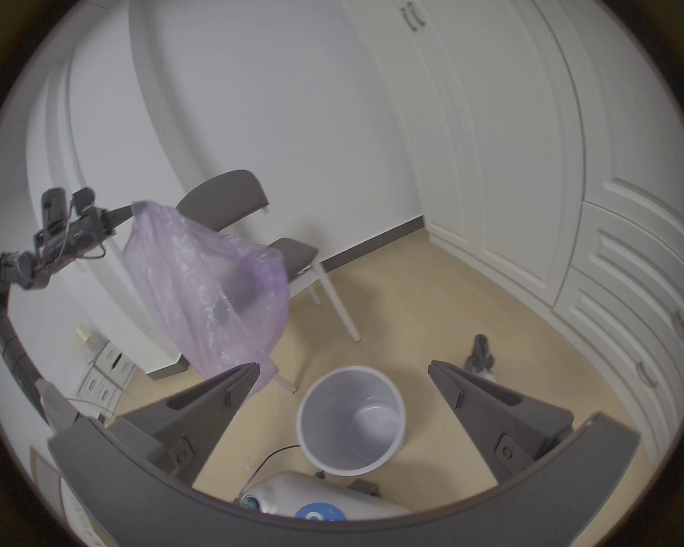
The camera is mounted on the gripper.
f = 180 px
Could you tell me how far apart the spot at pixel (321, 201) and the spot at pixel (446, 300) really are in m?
around 0.857 m
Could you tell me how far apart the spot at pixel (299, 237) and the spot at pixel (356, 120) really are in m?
around 0.779 m
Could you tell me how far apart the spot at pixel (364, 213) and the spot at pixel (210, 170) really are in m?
around 0.968 m
